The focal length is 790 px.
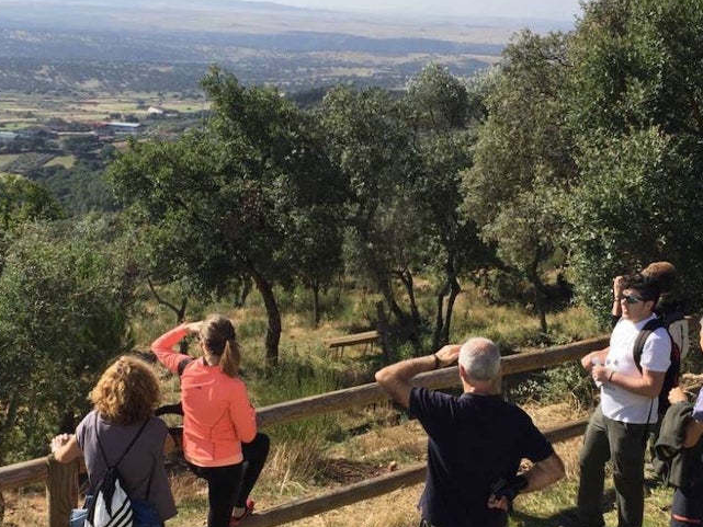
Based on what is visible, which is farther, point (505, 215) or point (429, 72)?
point (429, 72)

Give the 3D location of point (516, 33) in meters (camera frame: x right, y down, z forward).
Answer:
(3.72, -5.22, 18.10)

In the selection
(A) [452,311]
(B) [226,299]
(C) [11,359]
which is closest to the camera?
(C) [11,359]

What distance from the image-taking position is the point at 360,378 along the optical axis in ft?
60.0

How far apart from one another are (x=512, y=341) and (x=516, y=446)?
18026mm

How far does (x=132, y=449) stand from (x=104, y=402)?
280 millimetres

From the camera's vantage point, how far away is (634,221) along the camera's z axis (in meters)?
9.37

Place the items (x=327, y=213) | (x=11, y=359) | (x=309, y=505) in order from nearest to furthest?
(x=309, y=505) → (x=11, y=359) → (x=327, y=213)

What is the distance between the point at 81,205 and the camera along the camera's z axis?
62.6m

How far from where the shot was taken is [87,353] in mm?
13812

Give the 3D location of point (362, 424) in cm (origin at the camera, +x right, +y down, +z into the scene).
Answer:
(17, 265, 1296)

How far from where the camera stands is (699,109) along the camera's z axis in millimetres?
10539

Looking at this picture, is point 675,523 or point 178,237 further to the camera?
point 178,237

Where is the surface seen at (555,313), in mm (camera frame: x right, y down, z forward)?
(6512, 1622, 25481)

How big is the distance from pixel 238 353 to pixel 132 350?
498 inches

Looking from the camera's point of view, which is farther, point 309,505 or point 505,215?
point 505,215

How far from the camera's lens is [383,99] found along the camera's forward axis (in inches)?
831

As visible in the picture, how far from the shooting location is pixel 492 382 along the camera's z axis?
3.52 metres

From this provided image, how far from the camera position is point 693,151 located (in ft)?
32.6

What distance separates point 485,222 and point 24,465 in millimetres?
15024

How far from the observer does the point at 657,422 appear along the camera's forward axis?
5.13 m

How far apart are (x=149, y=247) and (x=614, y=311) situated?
52.4ft

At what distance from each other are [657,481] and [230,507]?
402 cm
